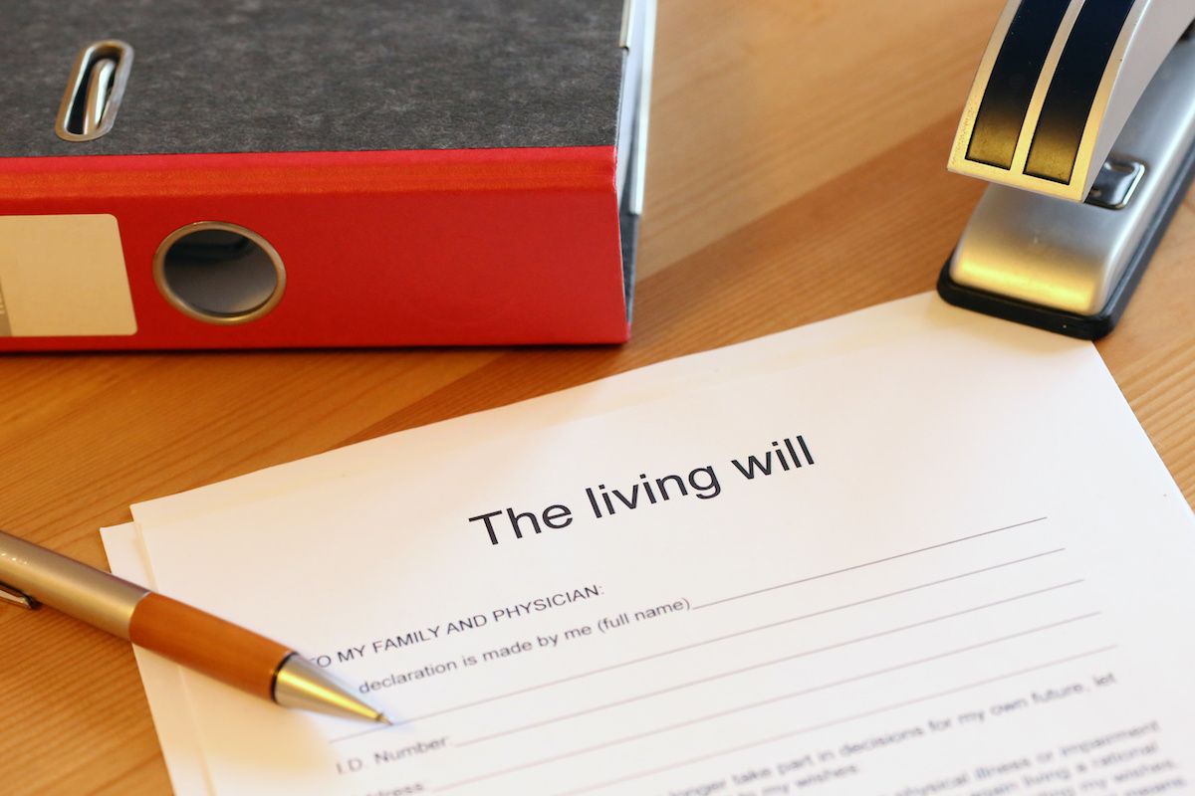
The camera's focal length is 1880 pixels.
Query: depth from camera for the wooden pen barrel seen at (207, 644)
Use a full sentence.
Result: The z-distance from the camera to the wooden pen barrel seen at (207, 644) is 14.5 inches.
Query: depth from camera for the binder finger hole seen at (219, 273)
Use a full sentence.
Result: The z-distance from the camera to the binder finger hole seen at (219, 273) is 16.7 inches.
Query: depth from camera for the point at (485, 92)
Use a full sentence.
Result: The z-distance from the camera to the point at (485, 92) is 16.0 inches.
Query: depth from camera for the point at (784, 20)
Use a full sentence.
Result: The z-distance from the camera to the point at (784, 20) is 19.2 inches.
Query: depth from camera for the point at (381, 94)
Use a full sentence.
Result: The z-distance from the camera to the point at (381, 94) is 16.0 inches.
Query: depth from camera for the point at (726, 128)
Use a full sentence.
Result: The z-distance from the camera to the point at (726, 128) is 18.3 inches.
